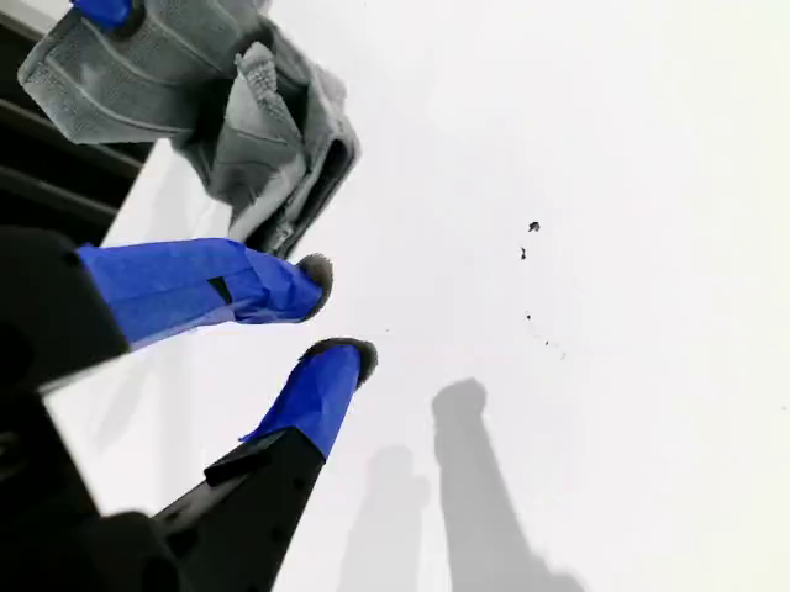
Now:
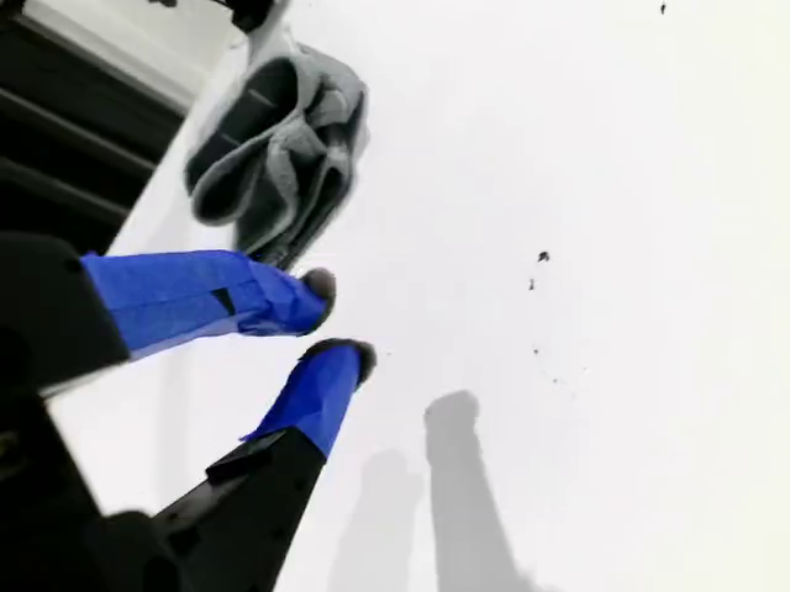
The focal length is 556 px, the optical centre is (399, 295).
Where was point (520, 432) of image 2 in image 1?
[529, 419]
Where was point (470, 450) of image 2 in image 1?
[479, 440]
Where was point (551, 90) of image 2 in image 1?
[544, 76]
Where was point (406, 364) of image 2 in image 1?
[408, 358]
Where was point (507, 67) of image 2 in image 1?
[498, 56]
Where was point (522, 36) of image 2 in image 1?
[512, 24]
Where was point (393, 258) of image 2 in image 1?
[389, 252]
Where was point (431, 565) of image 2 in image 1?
[444, 558]
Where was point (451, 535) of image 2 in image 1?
[463, 527]
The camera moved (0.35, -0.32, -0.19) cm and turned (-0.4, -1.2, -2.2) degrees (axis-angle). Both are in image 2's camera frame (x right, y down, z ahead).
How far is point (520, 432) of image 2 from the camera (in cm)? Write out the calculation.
Match in image 1: (529, 419)
Lens distortion: small
With the camera's turn undone = (529, 419) rotated by (0.4, 1.2, 2.2) degrees = (536, 421)
Parallax in x = 536 − 520 = 16 px
Pixels from centre = 536 − 399 = 137 px
Depth = (focal length × move right − pixels from centre × move ahead) ÷ parallax = (556 × 0.35 − 137 × (-0.19)) ÷ 16 = (194.6 − (-26.03)) ÷ 16 = 220.63 ÷ 16 = 13.8 cm
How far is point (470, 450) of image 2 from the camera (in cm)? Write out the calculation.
Match in image 1: (479, 440)
Lens distortion: small
With the camera's turn undone = (479, 440) rotated by (0.4, 1.2, 2.2) degrees = (485, 439)
Parallax in x = 485 − 470 = 15 px
Pixels from centre = 485 − 399 = 86 px
Depth = (focal length × move right − pixels from centre × move ahead) ÷ parallax = (556 × 0.35 − 86 × (-0.19)) ÷ 15 = (194.6 − (-16.34)) ÷ 15 = 210.94 ÷ 15 = 14.1 cm
